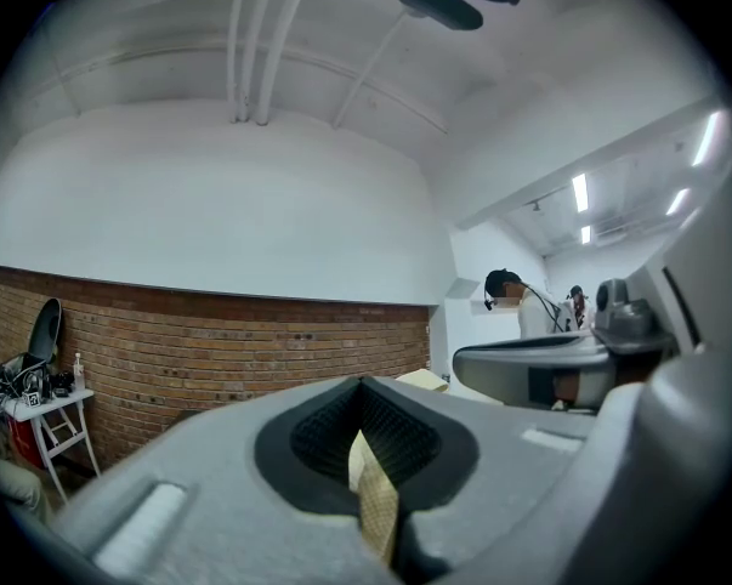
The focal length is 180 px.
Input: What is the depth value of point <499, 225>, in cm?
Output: 273.4cm
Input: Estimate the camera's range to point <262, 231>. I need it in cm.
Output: 93.9cm
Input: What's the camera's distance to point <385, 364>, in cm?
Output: 133.9cm
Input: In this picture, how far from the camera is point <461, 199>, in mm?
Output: 1432mm
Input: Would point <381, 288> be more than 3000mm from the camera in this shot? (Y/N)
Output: N
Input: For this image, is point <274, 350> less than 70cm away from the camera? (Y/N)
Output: N
